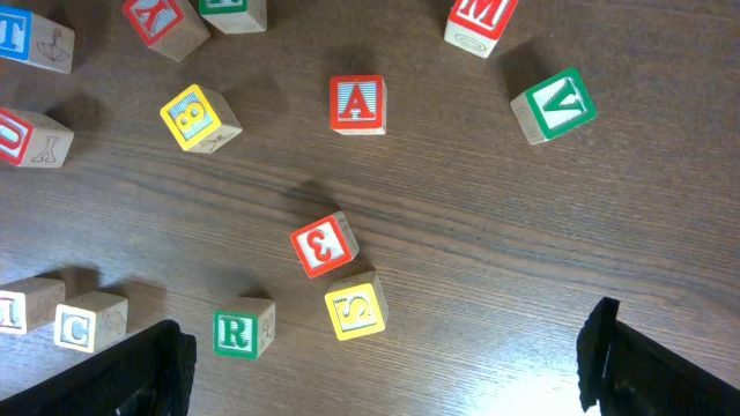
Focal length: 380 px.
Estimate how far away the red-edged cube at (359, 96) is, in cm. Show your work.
True span: about 3.3 cm
Edges: (359, 75), (359, 134)
Span in pixels = 134 - 75 = 59 px
Distance from the camera = focal length * true span / span in pixels = 380 * 3.3 / 59 = 21.3 cm
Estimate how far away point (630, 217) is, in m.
0.23
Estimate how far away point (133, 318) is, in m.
0.28
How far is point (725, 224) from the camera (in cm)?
22.5
